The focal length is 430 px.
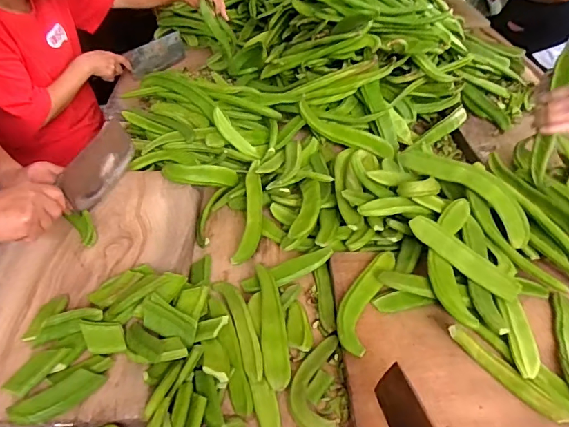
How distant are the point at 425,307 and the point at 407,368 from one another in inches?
3.75

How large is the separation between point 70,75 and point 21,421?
2.612 feet

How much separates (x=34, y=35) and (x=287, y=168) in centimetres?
67.0

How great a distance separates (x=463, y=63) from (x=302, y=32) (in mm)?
380

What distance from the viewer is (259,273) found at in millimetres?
645

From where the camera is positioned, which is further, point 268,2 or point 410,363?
point 268,2

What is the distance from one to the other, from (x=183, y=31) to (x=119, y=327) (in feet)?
3.631

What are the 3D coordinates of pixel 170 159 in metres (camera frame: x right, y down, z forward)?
(-0.220, -0.103, 0.809)

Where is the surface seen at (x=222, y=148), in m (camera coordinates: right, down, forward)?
(-0.116, -0.120, 0.791)

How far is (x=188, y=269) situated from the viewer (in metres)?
0.653

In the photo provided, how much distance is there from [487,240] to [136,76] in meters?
0.920

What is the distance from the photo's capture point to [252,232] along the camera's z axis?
71.9 centimetres

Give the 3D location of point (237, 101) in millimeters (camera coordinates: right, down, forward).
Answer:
(-97, -231, 877)

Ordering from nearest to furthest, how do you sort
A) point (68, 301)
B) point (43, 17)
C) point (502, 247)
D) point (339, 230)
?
point (68, 301) < point (502, 247) < point (339, 230) < point (43, 17)

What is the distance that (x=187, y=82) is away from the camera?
854 mm

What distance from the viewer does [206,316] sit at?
0.592 meters

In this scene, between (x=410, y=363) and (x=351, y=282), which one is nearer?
(x=410, y=363)

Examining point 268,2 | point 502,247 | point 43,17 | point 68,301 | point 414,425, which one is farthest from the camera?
point 268,2

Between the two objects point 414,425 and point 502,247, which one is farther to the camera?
point 502,247

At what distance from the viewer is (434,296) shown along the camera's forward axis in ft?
1.932

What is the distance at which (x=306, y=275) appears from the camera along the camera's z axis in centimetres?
66.7

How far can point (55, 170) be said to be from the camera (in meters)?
0.660

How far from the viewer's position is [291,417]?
50.6 centimetres
